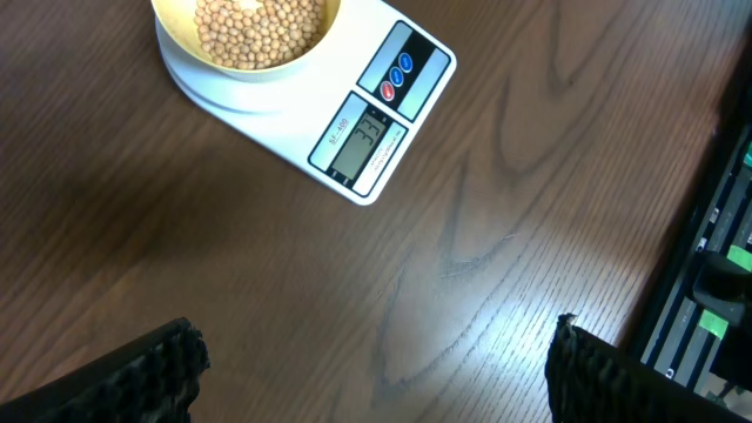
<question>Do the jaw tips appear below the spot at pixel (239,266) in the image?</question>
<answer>Yes.</answer>
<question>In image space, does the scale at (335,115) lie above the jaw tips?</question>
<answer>Yes.</answer>
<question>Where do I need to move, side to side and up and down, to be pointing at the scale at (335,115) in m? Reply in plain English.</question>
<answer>The lateral and vertical move bringing the gripper in line with the scale is 0.034 m to the left and 0.008 m up.</answer>
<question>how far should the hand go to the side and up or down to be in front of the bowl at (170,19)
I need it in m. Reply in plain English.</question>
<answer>The end effector points straight at the bowl after shifting 0.132 m to the left and 0.076 m up.</answer>
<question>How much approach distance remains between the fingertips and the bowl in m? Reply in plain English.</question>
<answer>Looking down the gripper's axis, the fingertips are behind the bowl by 0.199 m.</answer>
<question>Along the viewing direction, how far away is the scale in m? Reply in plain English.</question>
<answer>The scale is at a depth of 0.298 m.</answer>
